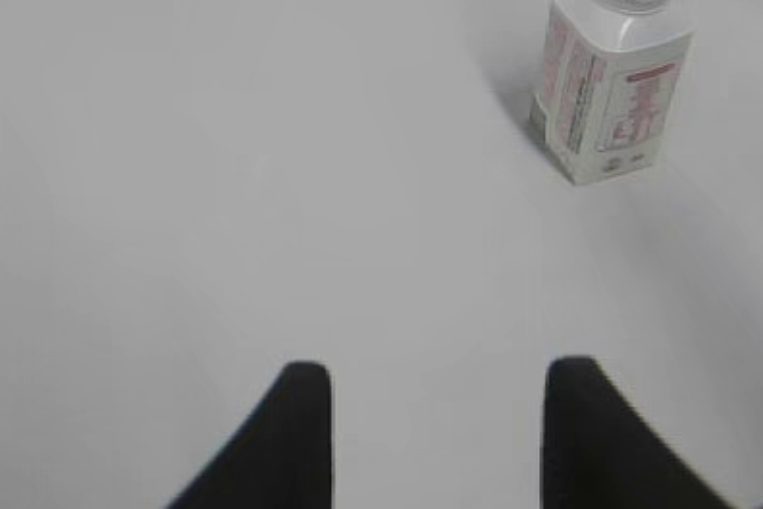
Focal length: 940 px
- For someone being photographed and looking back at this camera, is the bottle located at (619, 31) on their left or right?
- Left
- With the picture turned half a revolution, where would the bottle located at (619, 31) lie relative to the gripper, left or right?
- Left
